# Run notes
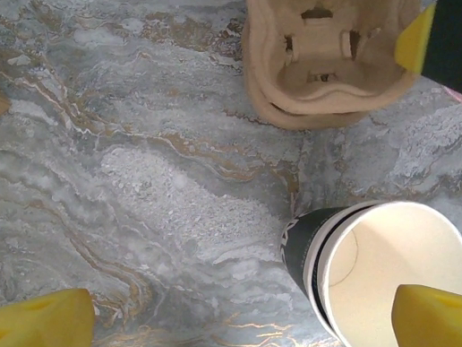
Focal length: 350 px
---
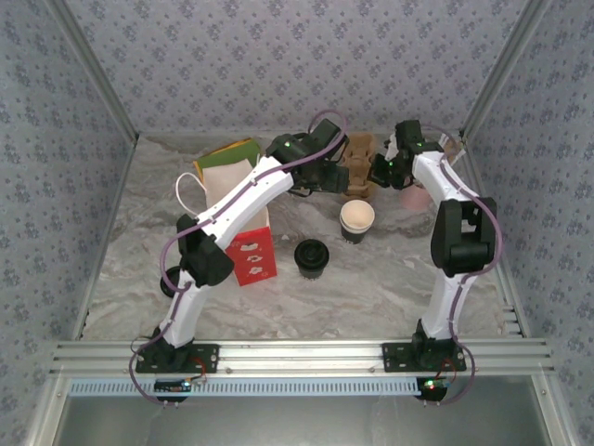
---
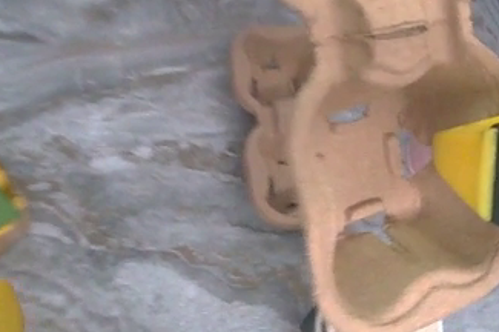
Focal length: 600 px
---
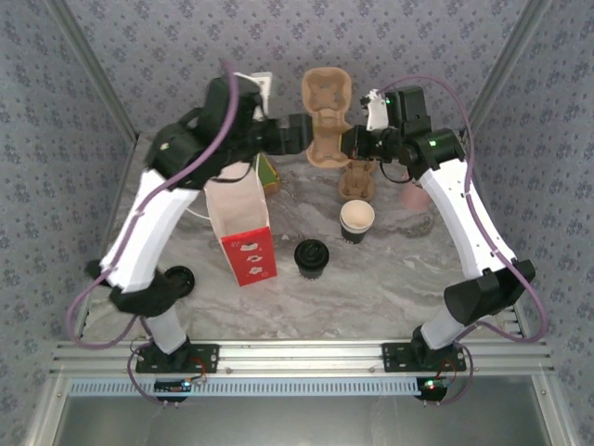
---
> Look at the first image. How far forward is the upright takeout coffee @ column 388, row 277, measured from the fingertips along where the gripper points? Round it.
Looking down the gripper's axis, the fingertips are behind the upright takeout coffee @ column 388, row 277 by 0.13 m.
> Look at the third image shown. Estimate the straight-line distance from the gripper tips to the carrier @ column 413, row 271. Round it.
The carrier @ column 413, row 271 sits 0.14 m from the gripper's fingertips.
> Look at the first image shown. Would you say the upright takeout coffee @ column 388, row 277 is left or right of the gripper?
With the gripper as reference, the upright takeout coffee @ column 388, row 277 sits to the right.
